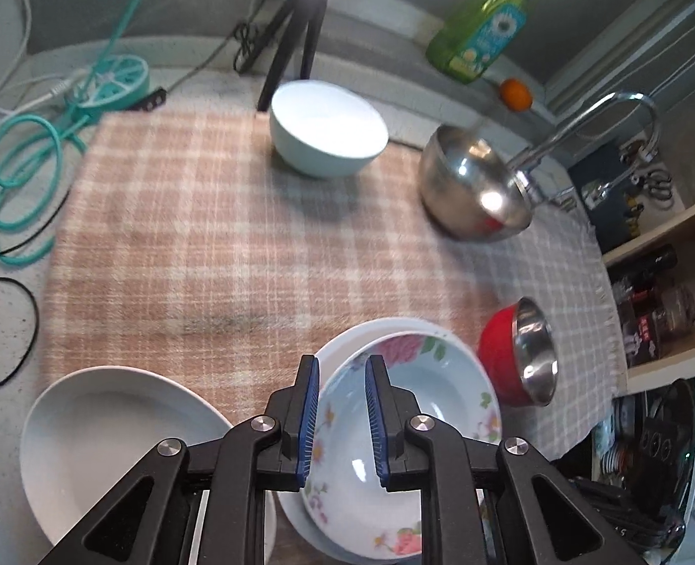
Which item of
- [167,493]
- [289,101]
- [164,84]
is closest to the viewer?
[167,493]

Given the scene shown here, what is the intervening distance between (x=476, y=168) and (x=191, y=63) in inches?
15.61

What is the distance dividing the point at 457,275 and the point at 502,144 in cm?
42.2

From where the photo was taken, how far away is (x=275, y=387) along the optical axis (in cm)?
20.2

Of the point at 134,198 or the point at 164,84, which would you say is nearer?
the point at 134,198

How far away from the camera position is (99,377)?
0.429 ft

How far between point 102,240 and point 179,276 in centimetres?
7.2

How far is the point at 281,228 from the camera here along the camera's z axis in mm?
243

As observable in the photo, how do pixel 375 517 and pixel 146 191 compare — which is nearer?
pixel 375 517

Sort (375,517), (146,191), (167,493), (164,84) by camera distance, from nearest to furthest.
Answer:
(167,493)
(375,517)
(146,191)
(164,84)

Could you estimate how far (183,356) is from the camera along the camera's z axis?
0.18 meters

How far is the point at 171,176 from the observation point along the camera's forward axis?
0.715ft

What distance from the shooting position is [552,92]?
56.7 centimetres

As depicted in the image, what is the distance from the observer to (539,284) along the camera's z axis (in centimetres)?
38.1

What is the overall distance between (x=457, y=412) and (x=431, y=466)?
7.74 inches

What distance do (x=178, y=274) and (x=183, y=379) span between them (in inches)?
2.92

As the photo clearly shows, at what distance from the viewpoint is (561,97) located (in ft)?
1.83

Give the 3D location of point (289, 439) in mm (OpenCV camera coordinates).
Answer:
(-15, 42, 74)

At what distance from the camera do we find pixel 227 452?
65 mm

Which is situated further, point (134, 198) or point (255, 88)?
point (255, 88)

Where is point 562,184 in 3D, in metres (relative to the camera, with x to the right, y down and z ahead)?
(0.555, -0.254, 0.625)

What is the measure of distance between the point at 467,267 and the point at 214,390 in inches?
10.70

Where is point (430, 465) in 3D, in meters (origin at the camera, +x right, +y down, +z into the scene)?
(0.020, 0.043, 0.062)
